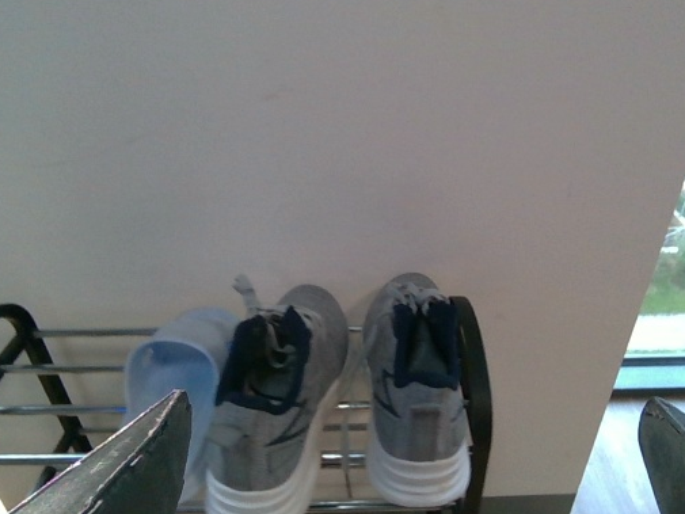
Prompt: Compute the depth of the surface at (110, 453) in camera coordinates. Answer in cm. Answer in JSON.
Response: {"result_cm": 7.9}

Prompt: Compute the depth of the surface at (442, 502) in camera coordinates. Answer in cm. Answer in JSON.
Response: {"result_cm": 40.4}

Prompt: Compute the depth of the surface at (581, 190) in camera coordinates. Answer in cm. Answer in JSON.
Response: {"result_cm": 54.6}

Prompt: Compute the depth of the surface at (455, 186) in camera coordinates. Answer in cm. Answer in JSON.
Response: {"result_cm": 55.4}

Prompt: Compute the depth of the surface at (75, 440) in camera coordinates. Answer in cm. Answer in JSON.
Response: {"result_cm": 65.0}

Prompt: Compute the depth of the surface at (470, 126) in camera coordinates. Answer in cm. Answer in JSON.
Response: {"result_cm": 52.6}

